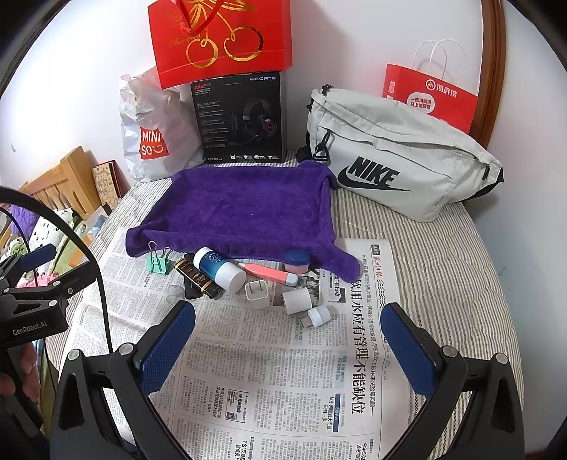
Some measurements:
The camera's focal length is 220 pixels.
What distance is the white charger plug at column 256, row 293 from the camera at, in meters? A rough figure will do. Roughly 0.26 m.
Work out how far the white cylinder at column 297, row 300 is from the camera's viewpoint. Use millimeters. The depth is 254 mm.
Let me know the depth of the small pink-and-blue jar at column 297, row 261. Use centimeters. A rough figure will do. The small pink-and-blue jar at column 297, row 261 sits about 29 cm away.
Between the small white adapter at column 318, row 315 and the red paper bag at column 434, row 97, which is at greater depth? That's the red paper bag.
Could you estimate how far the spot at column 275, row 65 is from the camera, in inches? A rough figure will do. Depth: 13 in.
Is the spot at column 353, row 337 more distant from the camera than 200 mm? Yes
